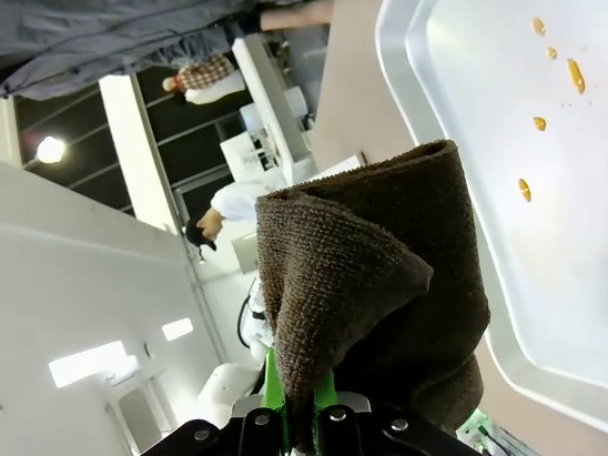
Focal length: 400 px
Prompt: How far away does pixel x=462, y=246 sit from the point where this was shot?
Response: Approx. 0.134m.

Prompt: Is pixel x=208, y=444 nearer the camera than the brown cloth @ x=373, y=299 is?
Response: Yes.

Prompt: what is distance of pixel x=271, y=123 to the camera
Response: Approx. 1.989m.

